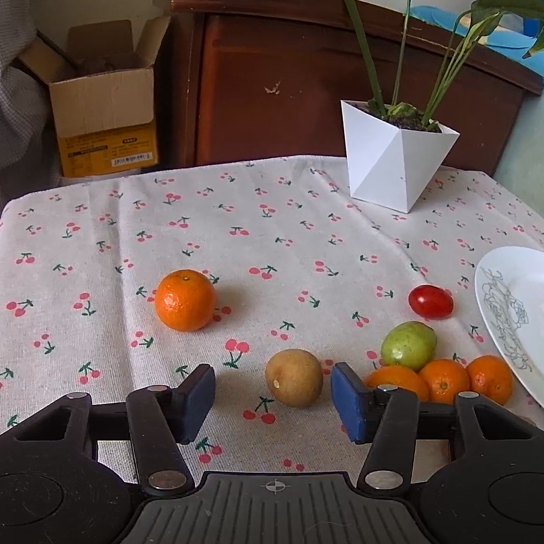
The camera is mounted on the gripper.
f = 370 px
**Question:** Which way would a fan aimed from the white faceted planter at the orange at 186,292 push the air, right or left as seen by the camera? Return JSON.
**Answer:** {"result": "left"}

**Question:** If the rule is 'grab the white faceted planter unless it is farther from the camera than the orange at 186,292', should the white faceted planter be grabbed? Return JSON.
**Answer:** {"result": "no"}

**Question:** If my eyes are on the orange at 186,292 and I'm where the camera is, should I glance right or left to spot the white faceted planter? Return JSON.
**Answer:** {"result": "right"}

